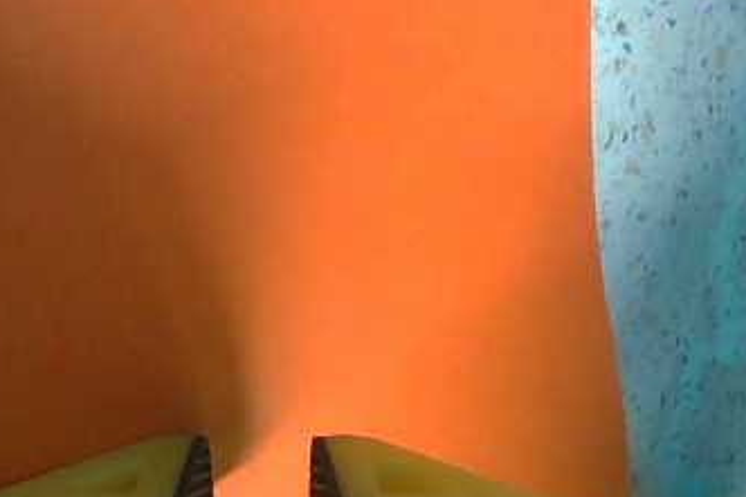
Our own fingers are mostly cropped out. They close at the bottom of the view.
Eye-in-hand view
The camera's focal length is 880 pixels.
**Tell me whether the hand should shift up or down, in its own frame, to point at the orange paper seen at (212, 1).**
up

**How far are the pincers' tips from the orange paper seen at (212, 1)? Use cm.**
5.0cm

